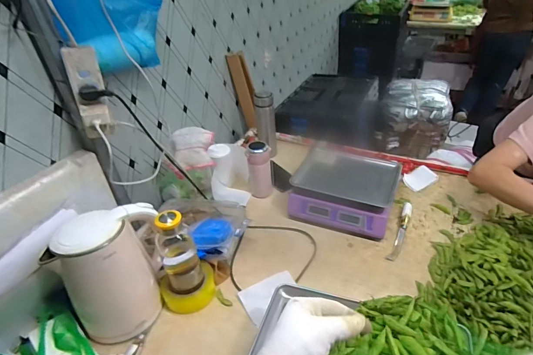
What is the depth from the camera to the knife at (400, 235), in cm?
89.2
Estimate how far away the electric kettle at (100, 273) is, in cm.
66.0
